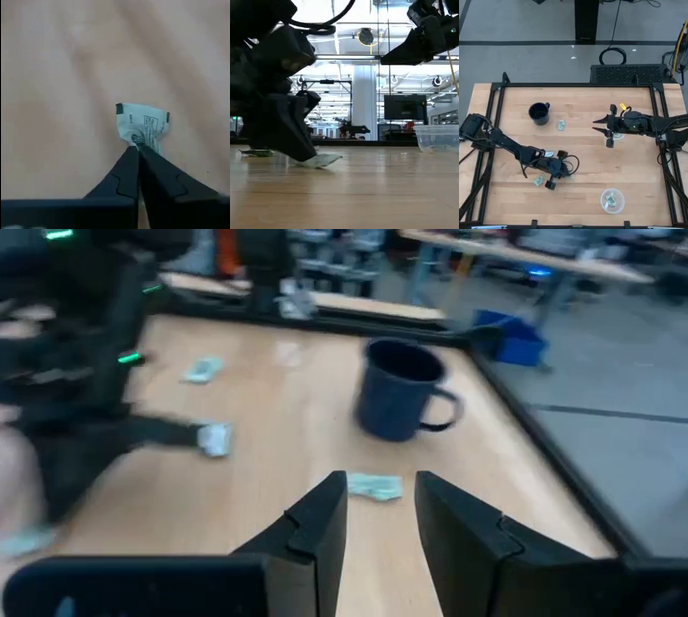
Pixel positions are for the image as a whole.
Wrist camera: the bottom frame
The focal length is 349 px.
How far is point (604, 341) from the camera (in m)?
3.371
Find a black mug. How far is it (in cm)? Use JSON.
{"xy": [403, 389], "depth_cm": 36.1}
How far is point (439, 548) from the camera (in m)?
0.084
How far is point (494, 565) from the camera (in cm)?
6.0
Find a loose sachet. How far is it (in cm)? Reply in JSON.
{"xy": [374, 486], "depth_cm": 34.8}
